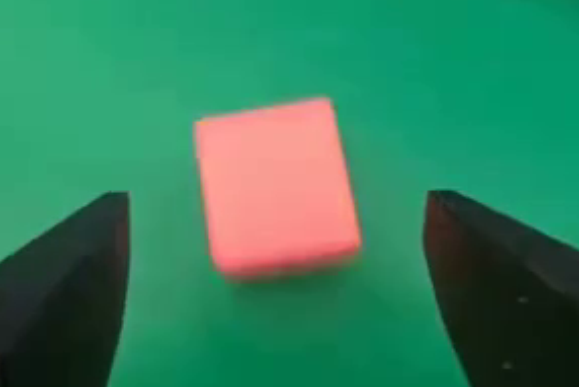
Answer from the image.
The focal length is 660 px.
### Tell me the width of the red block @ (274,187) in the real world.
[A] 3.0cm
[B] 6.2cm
A

